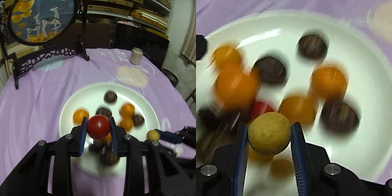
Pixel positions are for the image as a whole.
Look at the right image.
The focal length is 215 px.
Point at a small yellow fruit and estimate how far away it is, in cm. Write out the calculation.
Location: (269, 133)
Endpoints: (269, 112), (269, 155)
Size in the image = 155 − 112 = 43 px
Actual size ≈ 2.4 cm
Distance = focal length × actual size ÷ size in the image = 215 × 2.4 ÷ 43 = 12.0 cm
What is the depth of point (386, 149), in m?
0.159
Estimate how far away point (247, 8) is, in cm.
38.2
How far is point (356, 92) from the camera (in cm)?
22.9
